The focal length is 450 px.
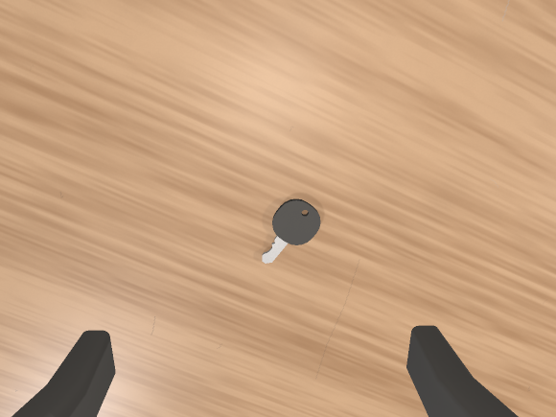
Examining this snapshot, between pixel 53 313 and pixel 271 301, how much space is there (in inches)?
5.48

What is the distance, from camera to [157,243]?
0.877ft

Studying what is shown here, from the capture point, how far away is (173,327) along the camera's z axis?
0.288 m

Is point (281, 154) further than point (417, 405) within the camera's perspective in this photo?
No

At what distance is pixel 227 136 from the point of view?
0.246 meters

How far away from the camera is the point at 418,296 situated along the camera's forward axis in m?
0.283

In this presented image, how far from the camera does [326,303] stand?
284 mm

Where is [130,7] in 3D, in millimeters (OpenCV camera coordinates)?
(-73, -100, 223)

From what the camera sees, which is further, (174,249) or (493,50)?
(174,249)

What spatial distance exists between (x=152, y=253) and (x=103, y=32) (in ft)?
0.408

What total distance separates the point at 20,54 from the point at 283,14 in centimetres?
13.6

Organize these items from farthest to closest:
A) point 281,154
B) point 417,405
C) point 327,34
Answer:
point 417,405, point 281,154, point 327,34

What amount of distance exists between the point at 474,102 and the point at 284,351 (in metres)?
0.189

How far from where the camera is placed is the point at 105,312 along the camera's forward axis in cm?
28.3

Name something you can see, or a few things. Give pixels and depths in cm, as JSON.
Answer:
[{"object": "key", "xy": [292, 226], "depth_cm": 26.2}]

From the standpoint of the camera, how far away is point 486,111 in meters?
0.244

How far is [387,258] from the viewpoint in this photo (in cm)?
27.4

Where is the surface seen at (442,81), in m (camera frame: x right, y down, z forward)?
(0.086, -0.066, 0.239)
